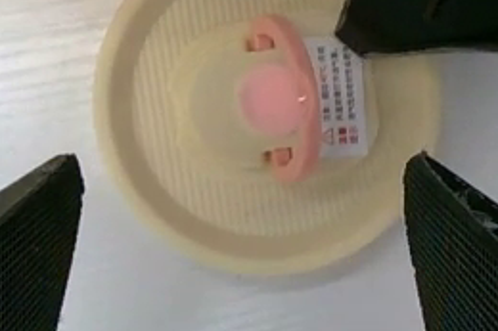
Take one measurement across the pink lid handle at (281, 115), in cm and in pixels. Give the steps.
Physical size ≈ 5.4 cm
Edges: (268, 15), (291, 180)
Size in the image = √((291 - 268)² + (180 - 15)²) = 167 px
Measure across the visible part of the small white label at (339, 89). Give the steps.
Physical size ≈ 4.0 cm
Edges: (332, 38), (350, 158)
Size in the image = √((350 - 332)² + (158 - 38)²) = 121 px
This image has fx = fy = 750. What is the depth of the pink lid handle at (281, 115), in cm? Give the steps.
Depth = focal length × physical size / size in the image = 750 × 5.4 / 167 = 24.3 cm
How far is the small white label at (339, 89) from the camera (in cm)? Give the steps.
Depth = focal length × physical size / size in the image = 750 × 4.0 / 121 = 24.8 cm
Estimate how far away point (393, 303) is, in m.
0.265
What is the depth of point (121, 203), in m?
0.257
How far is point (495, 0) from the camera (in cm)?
18.2
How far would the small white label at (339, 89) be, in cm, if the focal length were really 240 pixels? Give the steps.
Depth = focal length × physical size / size in the image = 240 × 4.0 / 121 = 7.9 cm
